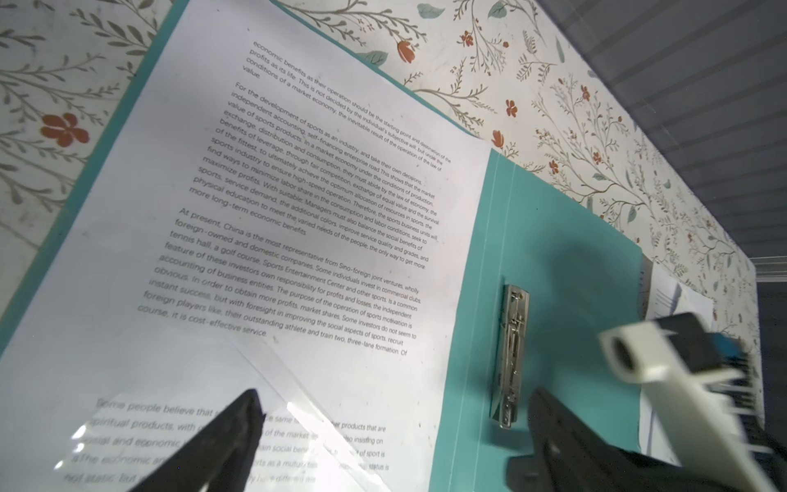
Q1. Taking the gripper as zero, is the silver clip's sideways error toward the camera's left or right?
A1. Right

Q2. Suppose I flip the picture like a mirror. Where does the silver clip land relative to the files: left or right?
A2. Left

